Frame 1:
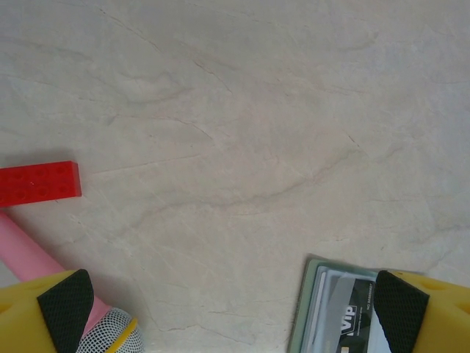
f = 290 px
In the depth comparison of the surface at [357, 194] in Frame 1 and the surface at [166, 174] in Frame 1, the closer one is the surface at [166, 174] in Frame 1.
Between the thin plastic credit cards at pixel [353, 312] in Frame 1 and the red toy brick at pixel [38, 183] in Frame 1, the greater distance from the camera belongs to the thin plastic credit cards.
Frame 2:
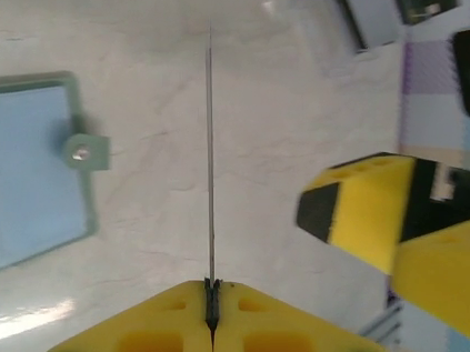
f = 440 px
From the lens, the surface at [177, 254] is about 14.0 inches away.
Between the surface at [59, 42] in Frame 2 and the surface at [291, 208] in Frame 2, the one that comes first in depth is the surface at [59, 42] in Frame 2.
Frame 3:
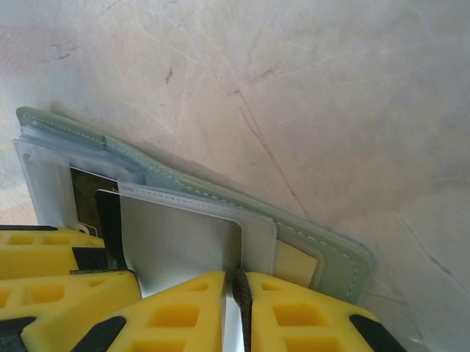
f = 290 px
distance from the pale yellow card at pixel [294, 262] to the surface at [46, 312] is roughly 2.6 inches
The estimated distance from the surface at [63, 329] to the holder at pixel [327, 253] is 2.8 inches.
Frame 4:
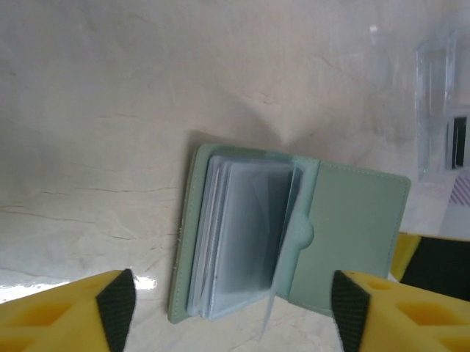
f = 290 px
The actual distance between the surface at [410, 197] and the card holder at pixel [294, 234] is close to 12.3 inches.
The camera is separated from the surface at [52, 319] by 2.8 inches.
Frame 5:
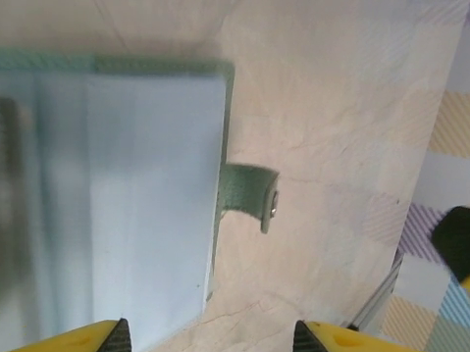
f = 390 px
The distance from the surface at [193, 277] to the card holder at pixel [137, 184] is 2.1 inches.
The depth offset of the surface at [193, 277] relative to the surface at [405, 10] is -5.7 inches.
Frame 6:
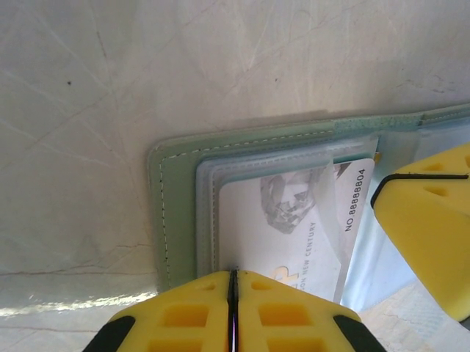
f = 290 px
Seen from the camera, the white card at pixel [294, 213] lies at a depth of 3.7 inches.
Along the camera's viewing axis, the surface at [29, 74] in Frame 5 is 3.5 inches out.
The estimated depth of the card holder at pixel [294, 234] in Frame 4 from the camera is 7.5 inches.
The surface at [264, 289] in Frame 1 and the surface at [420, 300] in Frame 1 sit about 9.4 inches from each other.
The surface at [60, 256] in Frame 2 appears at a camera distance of 10.8 inches.
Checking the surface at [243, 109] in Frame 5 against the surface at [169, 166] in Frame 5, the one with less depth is the surface at [169, 166] in Frame 5.
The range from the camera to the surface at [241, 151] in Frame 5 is 7.0 inches.
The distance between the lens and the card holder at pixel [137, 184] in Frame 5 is 4.7 inches.
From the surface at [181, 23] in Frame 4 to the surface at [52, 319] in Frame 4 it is 4.9 inches.
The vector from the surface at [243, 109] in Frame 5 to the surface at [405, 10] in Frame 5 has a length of 8.0 inches.
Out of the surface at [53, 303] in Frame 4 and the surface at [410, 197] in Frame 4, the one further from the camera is the surface at [410, 197] in Frame 4.
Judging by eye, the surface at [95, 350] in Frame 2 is 2.5 inches from the camera.
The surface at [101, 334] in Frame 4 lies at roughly 2.8 inches from the camera.
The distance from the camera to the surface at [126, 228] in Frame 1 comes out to 10.6 inches.
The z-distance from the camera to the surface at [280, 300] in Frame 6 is 2.8 inches.
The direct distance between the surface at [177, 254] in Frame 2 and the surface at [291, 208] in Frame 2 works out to 6.6 inches.
